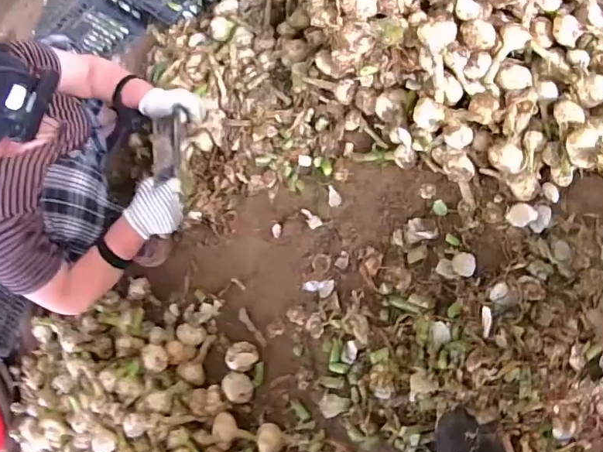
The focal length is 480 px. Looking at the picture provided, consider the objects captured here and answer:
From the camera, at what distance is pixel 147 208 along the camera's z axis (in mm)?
812

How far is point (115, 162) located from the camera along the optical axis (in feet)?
4.053

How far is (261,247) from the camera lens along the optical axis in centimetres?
88.3

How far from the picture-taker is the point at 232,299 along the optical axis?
89.5 centimetres

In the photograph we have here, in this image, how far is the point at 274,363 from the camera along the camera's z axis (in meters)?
0.808

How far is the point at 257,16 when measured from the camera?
0.948m

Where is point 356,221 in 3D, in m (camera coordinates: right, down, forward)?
(0.090, -0.008, 0.786)

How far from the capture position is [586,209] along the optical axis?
60.9 cm

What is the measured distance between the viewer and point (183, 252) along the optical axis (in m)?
0.997

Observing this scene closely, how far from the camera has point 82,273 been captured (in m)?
0.811

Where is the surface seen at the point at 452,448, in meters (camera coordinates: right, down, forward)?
(0.196, 0.296, 0.562)
